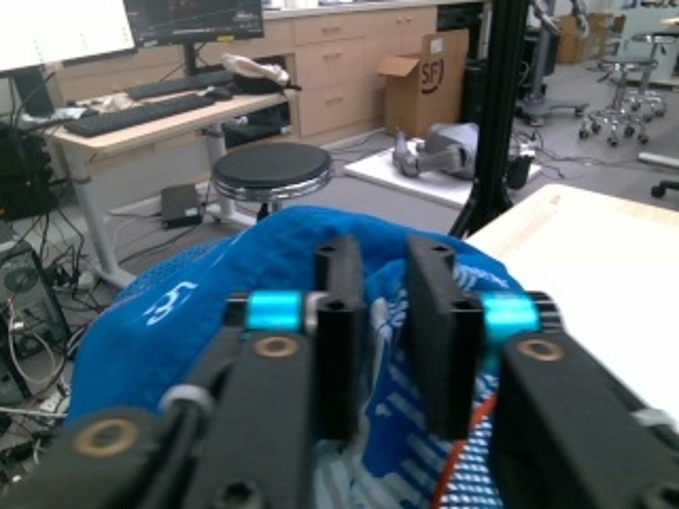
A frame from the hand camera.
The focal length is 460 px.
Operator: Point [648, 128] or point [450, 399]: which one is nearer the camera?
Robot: point [450, 399]
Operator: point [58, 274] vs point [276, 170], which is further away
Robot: point [58, 274]
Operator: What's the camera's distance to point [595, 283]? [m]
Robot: 0.56
